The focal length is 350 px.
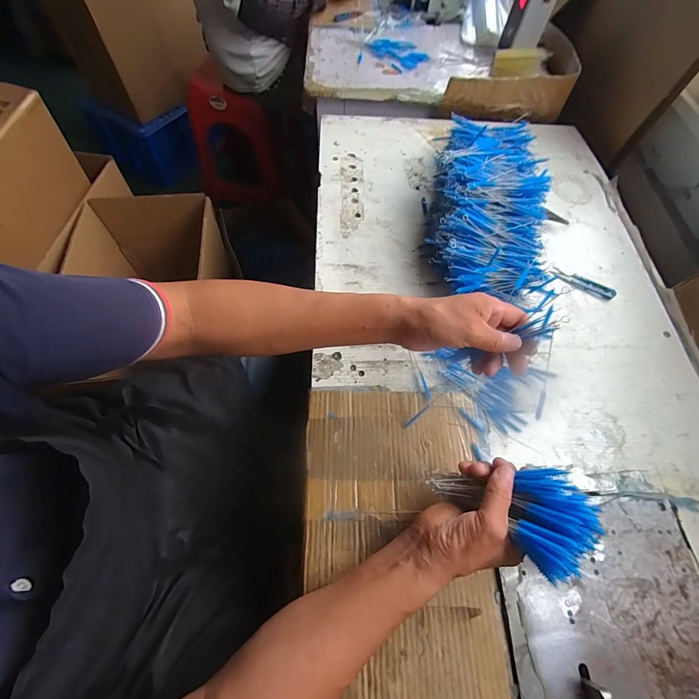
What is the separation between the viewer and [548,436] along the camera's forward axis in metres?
0.463

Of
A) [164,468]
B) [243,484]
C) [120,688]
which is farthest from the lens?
[243,484]

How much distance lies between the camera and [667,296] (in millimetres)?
595

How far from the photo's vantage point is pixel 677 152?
71.0cm

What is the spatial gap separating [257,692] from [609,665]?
1.126ft

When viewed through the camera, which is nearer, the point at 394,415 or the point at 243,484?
the point at 394,415

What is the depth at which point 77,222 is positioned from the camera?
95.2cm

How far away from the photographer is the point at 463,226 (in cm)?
51.9

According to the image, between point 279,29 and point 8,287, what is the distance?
1.169 metres

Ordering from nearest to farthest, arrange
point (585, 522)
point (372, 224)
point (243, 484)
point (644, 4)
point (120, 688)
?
point (585, 522) < point (120, 688) < point (243, 484) < point (372, 224) < point (644, 4)

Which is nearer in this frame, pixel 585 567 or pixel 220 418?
pixel 585 567

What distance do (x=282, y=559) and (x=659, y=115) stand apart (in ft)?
3.570

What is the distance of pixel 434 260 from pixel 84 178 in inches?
39.32

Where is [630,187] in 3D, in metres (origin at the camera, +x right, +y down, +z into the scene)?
(0.676, -0.389, 0.836)

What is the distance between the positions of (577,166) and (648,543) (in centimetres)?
72.4

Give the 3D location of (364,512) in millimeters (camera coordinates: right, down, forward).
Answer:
(18, 191, 407)

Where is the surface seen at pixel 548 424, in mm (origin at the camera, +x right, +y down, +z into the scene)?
(269, 101, 470)

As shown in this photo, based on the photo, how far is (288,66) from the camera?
113.4 centimetres

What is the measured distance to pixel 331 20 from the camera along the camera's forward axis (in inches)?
38.50

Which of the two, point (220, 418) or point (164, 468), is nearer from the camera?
point (164, 468)

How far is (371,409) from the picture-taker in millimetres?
467

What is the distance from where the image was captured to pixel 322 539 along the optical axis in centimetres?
39.2

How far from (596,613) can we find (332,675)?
0.933 ft
